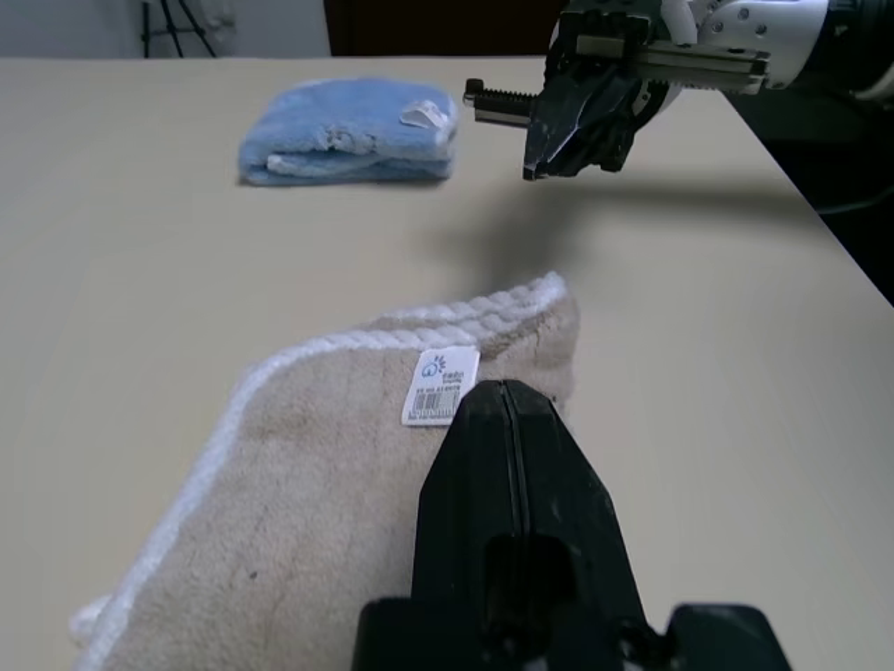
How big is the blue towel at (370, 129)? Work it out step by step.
Actual size ≈ 16.1 cm
Endpoints: (247, 135), (455, 126)
Apparent size = √((455 − 247)² + (135 − 126)²) = 208 px
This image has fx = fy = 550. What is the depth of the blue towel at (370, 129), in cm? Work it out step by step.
Distance = focal length × actual size / apparent size = 550 × 16.1 / 208 = 42.6 cm
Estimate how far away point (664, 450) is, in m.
0.237
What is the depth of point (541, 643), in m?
0.061
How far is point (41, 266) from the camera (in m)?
0.364
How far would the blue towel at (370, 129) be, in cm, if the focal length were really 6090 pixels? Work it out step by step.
Distance = focal length × actual size / apparent size = 6090 × 16.1 / 208 = 471.4 cm
